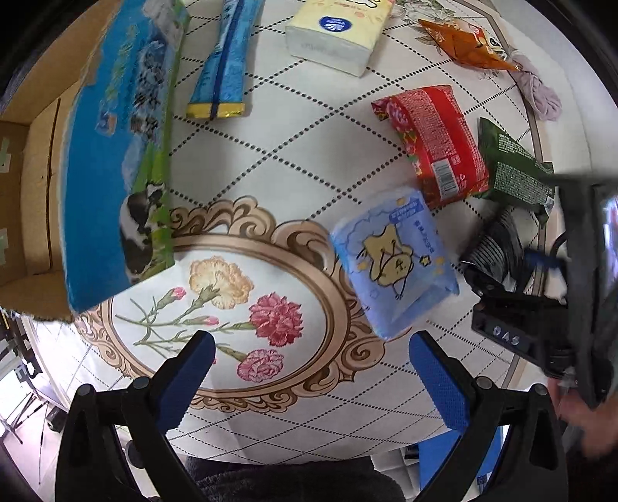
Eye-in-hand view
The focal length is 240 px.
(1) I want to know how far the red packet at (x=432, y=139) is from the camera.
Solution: 13.5 centimeters
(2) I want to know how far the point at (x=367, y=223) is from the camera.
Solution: 14.0 centimeters
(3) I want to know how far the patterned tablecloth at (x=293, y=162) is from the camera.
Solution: 15.8 centimeters
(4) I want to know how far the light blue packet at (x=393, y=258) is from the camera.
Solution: 14.7 centimeters
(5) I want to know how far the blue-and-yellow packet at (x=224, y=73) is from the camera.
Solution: 12.0 centimeters
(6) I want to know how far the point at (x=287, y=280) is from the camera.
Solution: 17.5 centimeters
